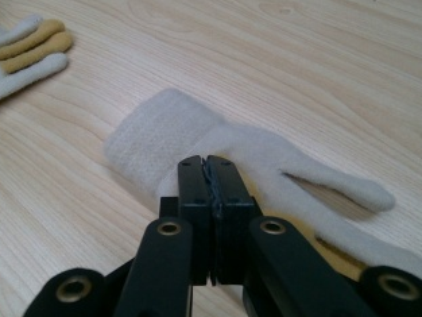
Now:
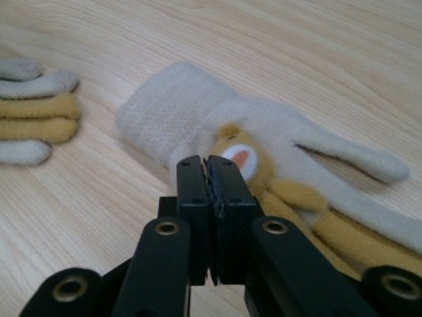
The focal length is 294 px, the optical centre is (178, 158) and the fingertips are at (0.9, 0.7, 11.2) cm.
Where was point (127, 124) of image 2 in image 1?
[115, 154]
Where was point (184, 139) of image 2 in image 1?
[171, 170]
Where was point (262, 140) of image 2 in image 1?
[249, 170]
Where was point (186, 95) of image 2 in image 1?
[174, 124]
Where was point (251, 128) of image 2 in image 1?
[238, 158]
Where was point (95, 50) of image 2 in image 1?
[85, 76]
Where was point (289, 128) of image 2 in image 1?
[276, 157]
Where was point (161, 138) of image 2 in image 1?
[148, 168]
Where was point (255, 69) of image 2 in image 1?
[244, 94]
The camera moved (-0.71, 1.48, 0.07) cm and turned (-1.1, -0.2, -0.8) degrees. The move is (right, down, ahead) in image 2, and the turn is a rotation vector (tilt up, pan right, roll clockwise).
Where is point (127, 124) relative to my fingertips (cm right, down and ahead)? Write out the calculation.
Match in image 1: (115, 154)
Lens distortion: small
Corrected for the turn = (115, 154) rotated by (1.1, 0.2, 0.8) degrees = (116, 147)
Shift in y = 147 - 124 = 23 px
Pixels from centre = 147 - 158 = -11 px
Depth = (focal length * move down - pixels from centre * move ahead) / shift = (294 * 1.48 - (-11) * 0.07) / 23 = (435.12 - (-0.77)) / 23 = 435.89 / 23 = 19.0 cm
Right of the camera = (x - centre x) * depth / focal length = (127 - 178) * 19.0 / 294 = -3.3 cm
Down from the camera = (y - centre y) * depth / focal length = (124 - 158) * 19.0 / 294 = -2.2 cm
From the fingertips = (right, down, depth) - fingertips = (-3.3, -2.2, 19.0) - (0.9, 0.7, 11.2) = (-4.2, -2.9, 7.8) cm
Between the fingers? no
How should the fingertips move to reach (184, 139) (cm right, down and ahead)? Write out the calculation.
Match in image 1: (171, 170)
Lens distortion: small
Corrected for the turn = (171, 170) rotated by (1.1, 0.2, 0.8) degrees = (172, 164)
Shift in y = 164 - 139 = 25 px
Pixels from centre = 164 - 158 = 6 px
Depth = (focal length * move down - pixels from centre * move ahead) / shift = (294 * 1.48 - 6 * 0.07) / 25 = (435.12 - 0.42) / 25 = 434.7 / 25 = 17.4 cm
Right of the camera = (x - centre x) * depth / focal length = (184 - 178) * 17.4 / 294 = 0.4 cm
Down from the camera = (y - centre y) * depth / focal length = (139 - 158) * 17.4 / 294 = -1.1 cm
From the fingertips = (right, down, depth) - fingertips = (0.4, -1.1, 17.4) - (0.9, 0.7, 11.2) = (-0.5, -1.8, 6.2) cm
Between the fingers? no
